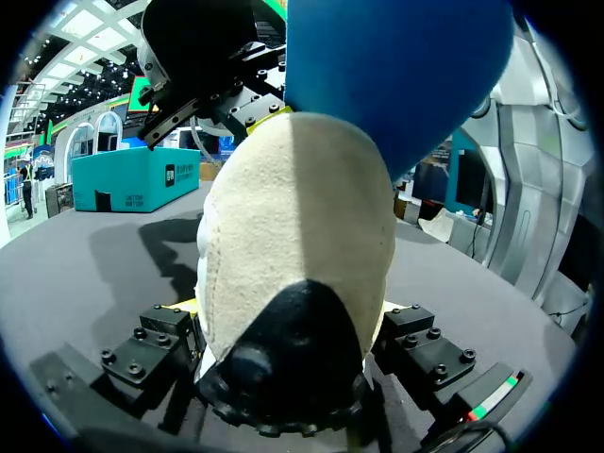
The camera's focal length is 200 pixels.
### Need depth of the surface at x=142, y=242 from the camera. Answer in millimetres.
That's 219 millimetres.

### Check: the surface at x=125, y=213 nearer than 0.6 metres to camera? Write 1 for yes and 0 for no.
1

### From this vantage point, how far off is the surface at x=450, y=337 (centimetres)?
11 centimetres, roughly.

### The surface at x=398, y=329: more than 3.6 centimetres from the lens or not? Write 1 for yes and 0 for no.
1

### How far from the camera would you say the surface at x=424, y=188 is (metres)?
Roughly 3.95 metres from the viewpoint.

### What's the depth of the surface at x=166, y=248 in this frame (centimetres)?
I'd say 22 centimetres.

